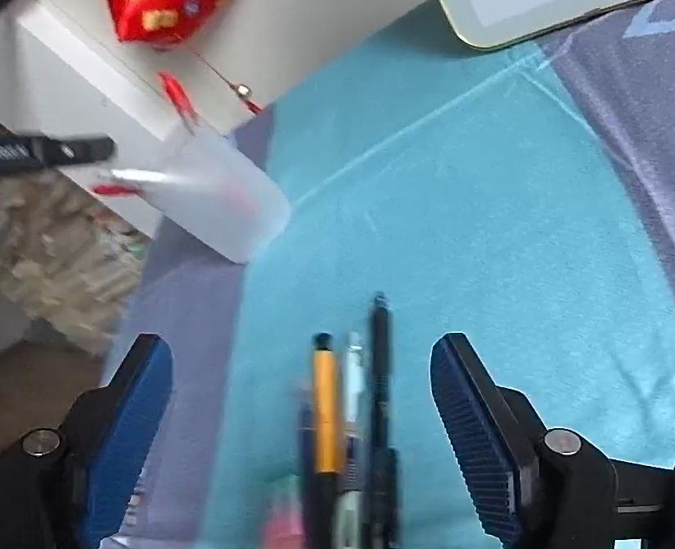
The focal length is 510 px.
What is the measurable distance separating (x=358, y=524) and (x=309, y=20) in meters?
0.640

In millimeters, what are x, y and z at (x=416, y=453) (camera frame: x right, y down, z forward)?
(34, 76, 204)

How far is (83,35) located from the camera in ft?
2.163

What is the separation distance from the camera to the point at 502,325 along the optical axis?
0.210 m

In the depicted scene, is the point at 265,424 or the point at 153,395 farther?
the point at 265,424

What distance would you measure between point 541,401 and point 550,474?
115 mm

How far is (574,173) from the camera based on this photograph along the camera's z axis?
22.0 cm

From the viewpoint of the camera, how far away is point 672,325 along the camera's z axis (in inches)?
6.16

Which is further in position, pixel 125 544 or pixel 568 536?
pixel 125 544

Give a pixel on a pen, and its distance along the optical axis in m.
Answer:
(327, 405), 0.239 m

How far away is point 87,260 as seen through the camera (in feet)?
4.025

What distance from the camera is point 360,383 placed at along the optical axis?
0.794ft

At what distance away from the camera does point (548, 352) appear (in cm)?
18.9

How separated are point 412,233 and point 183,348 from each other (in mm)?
197

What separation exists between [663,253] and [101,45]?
2.607 feet

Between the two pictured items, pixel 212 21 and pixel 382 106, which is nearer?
pixel 382 106

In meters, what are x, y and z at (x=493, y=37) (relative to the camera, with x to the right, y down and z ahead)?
(0.107, -0.154, 0.299)

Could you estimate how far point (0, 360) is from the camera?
2806mm
